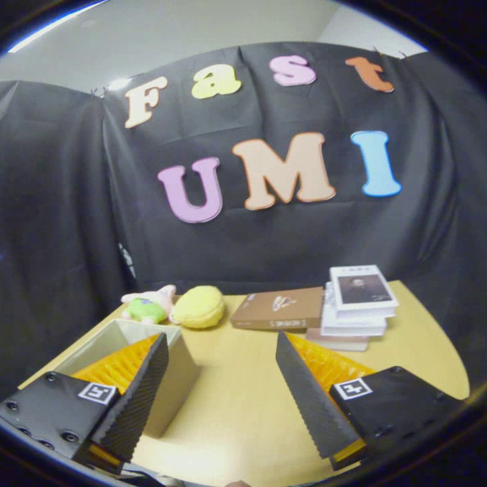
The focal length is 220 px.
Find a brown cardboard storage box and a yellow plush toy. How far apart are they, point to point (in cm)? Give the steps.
Brown cardboard storage box: pixel (122, 332), depth ≈ 48.7 cm
Yellow plush toy: pixel (200, 306), depth ≈ 65.4 cm
Gap in the image plane ≈ 19.2 cm
Depth gap = 65.4 − 48.7 = 16.7 cm
Distance = √(gap in the image plane² + depth gap²) = √(19.2² + 16.7²) = 25.4 cm
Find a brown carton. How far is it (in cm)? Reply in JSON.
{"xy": [278, 310], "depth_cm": 62.2}
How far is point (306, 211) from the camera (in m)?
0.829
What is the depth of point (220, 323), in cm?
68.4
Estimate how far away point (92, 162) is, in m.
0.921
